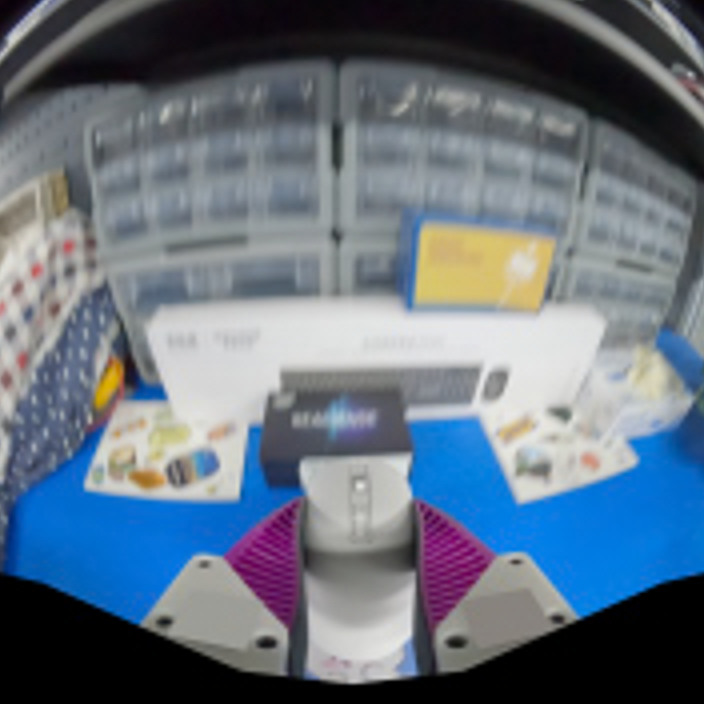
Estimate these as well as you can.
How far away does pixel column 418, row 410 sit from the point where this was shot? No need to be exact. 40 cm
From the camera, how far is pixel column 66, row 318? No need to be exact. 33 cm
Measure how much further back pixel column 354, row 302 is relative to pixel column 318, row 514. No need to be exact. 23 cm
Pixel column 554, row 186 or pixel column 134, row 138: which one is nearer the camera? pixel column 134, row 138
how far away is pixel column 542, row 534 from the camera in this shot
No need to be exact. 27 cm
